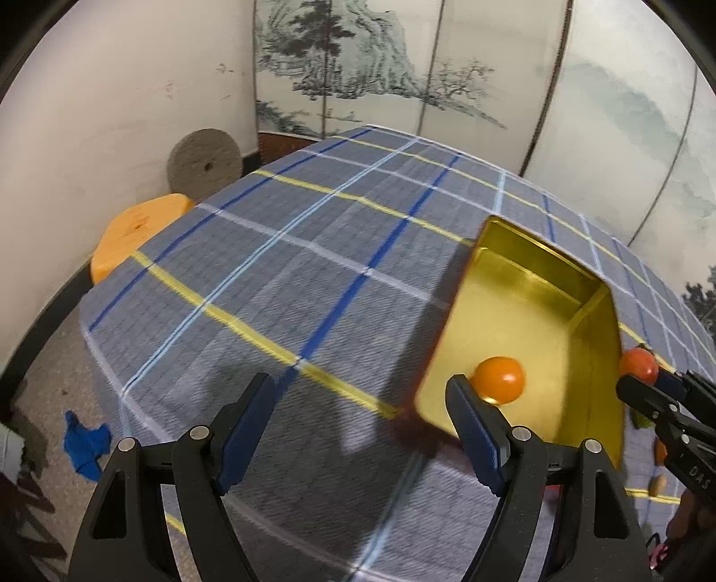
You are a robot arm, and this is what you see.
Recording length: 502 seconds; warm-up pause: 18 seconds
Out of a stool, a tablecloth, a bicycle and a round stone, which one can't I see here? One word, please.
Bicycle

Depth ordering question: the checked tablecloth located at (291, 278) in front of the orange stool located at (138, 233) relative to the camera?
Yes

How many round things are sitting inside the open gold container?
There is one round thing inside it.

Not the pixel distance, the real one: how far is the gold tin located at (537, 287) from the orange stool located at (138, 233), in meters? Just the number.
0.799

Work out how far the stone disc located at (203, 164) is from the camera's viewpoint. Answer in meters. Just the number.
1.159

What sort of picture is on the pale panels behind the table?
The panels show a landscape of rocky mountains and trees.

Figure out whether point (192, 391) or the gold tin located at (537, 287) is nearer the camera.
point (192, 391)

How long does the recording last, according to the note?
502 seconds

